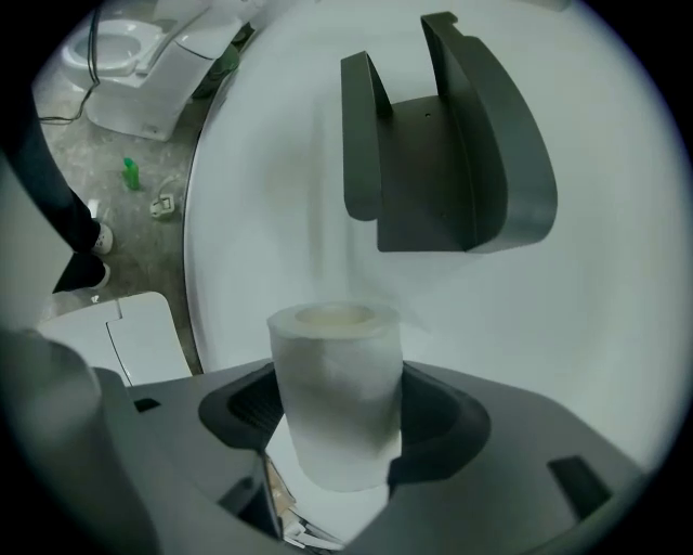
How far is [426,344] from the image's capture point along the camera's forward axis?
14.5 cm

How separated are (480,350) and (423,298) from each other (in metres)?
0.07

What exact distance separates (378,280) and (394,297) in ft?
0.08

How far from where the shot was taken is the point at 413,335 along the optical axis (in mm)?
151

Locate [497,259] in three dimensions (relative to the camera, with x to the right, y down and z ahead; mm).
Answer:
(128, -15, 109)

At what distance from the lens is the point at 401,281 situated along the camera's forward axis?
15.5cm

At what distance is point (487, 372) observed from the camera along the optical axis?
0.378 ft

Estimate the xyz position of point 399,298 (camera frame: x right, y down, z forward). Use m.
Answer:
(0.052, 0.021, 0.157)

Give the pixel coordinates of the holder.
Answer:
(444,163)

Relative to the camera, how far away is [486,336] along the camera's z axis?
11.6 cm

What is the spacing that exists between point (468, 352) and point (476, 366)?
1.9 centimetres

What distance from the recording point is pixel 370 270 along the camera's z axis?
170 mm

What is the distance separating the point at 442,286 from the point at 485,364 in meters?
0.09

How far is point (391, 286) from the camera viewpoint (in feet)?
0.52

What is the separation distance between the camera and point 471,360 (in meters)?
0.12

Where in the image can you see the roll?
[336,389]
